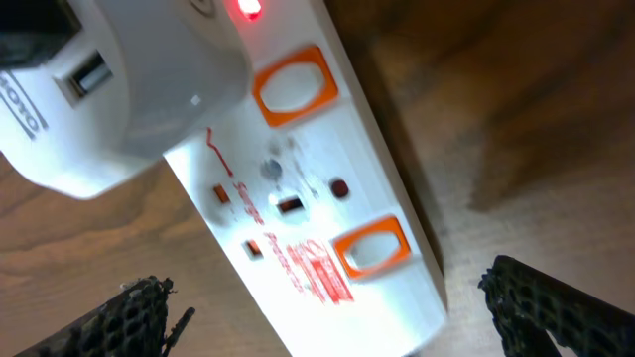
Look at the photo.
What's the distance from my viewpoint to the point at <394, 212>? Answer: about 9.6 centimetres
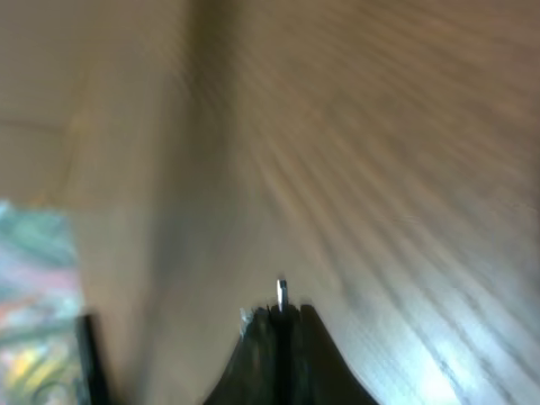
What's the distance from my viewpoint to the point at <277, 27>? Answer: about 23.7 centimetres
